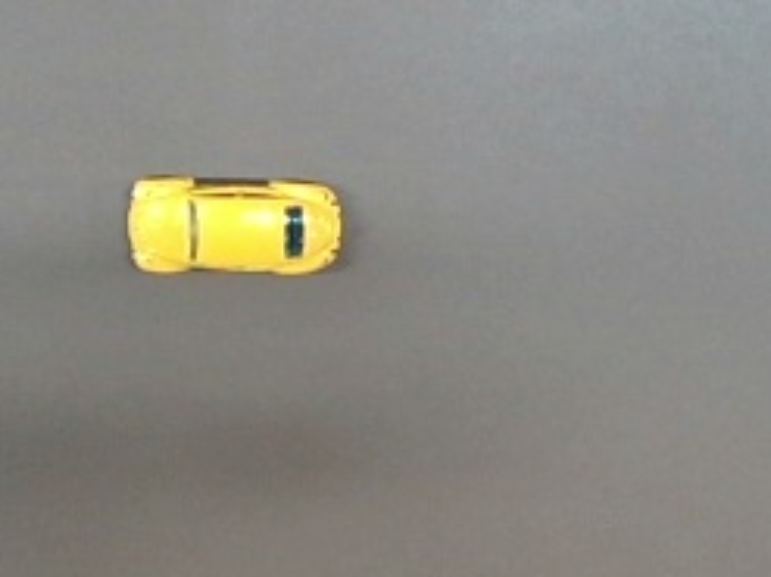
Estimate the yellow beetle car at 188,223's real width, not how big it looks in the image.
0.042 metres.
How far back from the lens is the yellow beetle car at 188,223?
0.579 metres.
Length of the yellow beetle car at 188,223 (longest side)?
0.102 metres.
